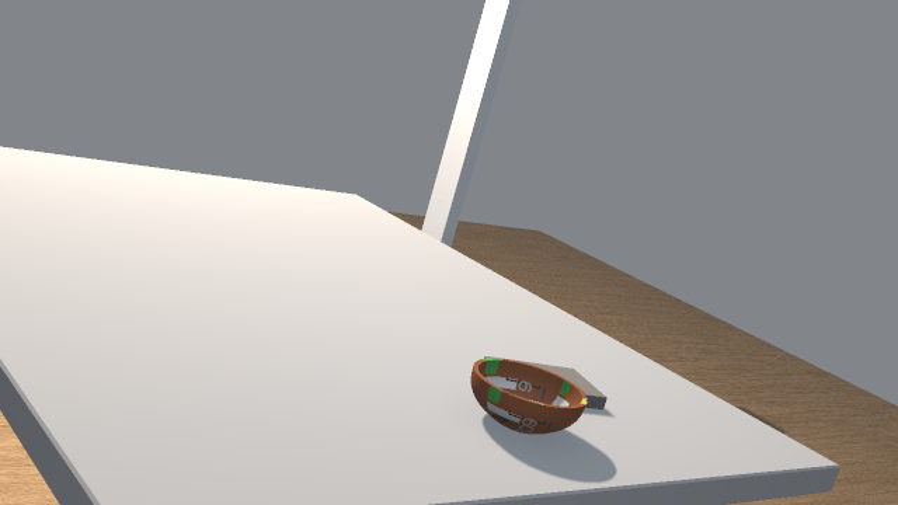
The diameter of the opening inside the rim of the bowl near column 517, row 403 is 9.3 centimetres.
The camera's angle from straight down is 78 deg.
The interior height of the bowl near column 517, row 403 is 3.3 centimetres.
